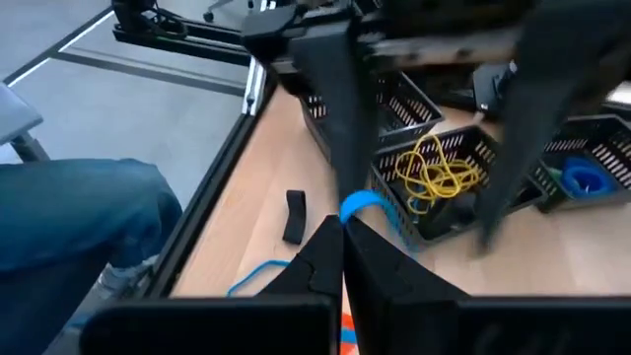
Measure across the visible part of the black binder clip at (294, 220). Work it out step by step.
Physical size ≈ 5.4 cm
Opposite edges: (292, 244), (297, 191)
Apparent size = √((297 - 292)² + (244 - 191)²) = 53 px
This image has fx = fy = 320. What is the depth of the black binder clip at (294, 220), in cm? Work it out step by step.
Distance = focal length × physical size / apparent size = 320 × 5.4 / 53 = 32.6 cm
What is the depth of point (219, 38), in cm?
52.9
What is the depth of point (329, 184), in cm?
37.7
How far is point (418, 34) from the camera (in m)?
0.136
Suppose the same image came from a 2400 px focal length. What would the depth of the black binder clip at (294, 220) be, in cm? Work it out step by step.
Distance = focal length × physical size / apparent size = 2400 × 5.4 / 53 = 244.5 cm
